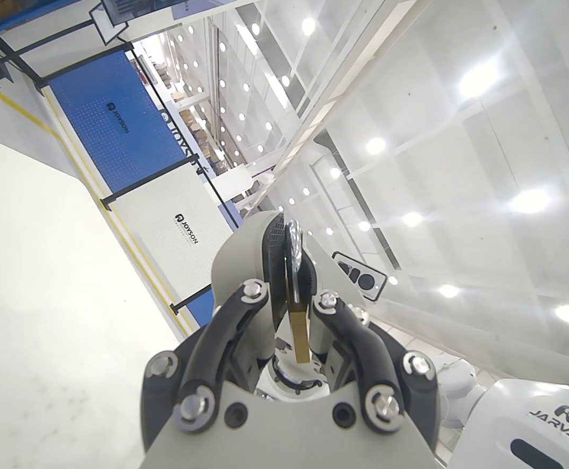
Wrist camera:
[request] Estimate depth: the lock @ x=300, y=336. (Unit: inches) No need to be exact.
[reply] 6 inches
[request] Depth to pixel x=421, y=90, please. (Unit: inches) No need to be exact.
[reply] 132 inches
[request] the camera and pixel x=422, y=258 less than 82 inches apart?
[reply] no
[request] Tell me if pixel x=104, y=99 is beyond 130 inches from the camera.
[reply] no
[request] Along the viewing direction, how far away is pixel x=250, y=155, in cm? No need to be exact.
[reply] 771 centimetres
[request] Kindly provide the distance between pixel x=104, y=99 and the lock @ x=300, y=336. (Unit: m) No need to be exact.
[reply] 2.91 metres
